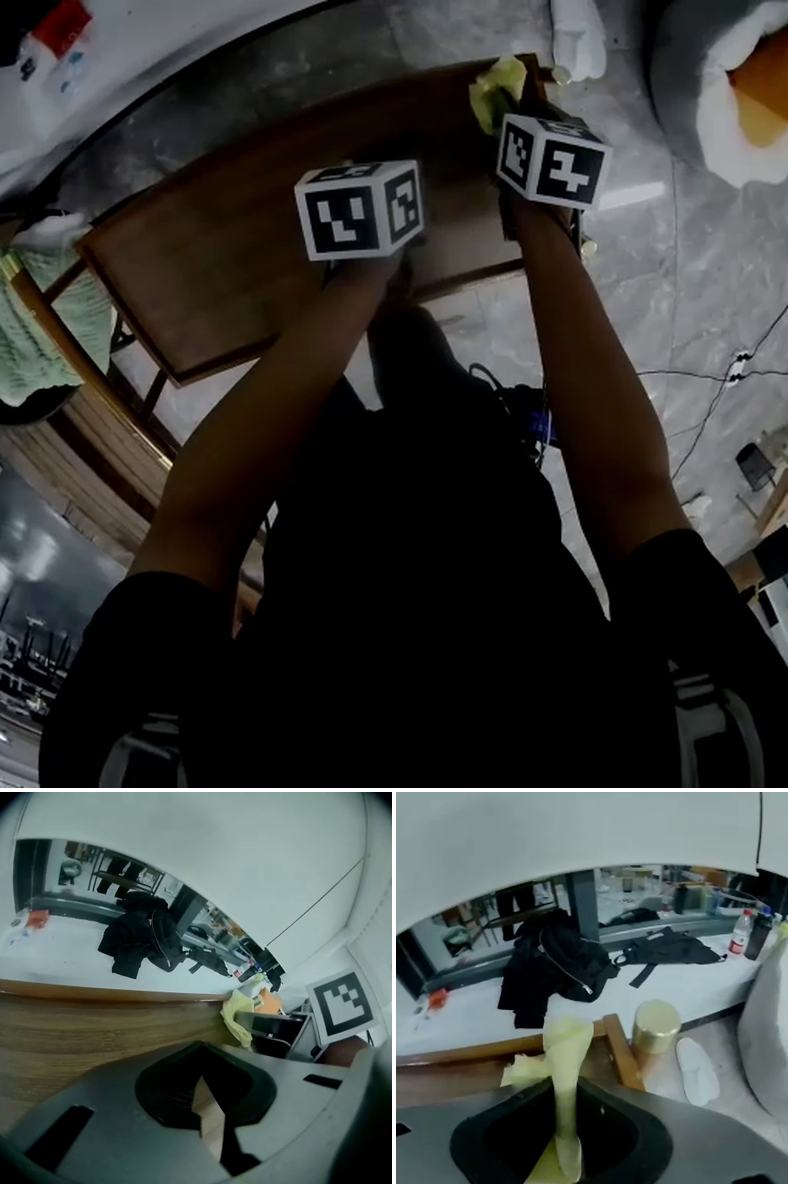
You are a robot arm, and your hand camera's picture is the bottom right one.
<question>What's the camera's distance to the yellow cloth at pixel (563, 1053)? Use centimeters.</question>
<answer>Estimated at 10.7 cm.</answer>
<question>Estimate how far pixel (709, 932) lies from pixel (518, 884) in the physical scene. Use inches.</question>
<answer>About 37.6 in.</answer>
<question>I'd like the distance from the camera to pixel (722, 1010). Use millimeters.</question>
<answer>It's 522 mm away.</answer>
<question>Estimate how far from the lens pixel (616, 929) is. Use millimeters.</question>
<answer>Close to 824 mm.</answer>
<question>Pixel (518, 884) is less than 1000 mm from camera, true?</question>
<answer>yes</answer>
